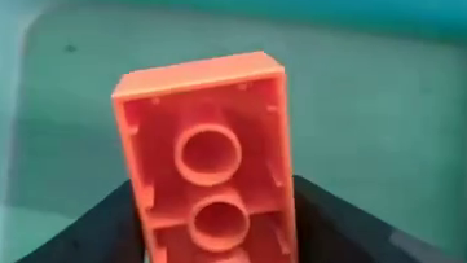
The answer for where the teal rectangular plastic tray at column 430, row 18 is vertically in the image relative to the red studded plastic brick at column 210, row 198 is up.
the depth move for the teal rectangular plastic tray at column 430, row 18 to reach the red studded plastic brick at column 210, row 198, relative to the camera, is closer
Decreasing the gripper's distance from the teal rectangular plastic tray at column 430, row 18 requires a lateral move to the right.
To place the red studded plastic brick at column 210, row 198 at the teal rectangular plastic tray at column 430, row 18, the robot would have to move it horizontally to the right in the image.
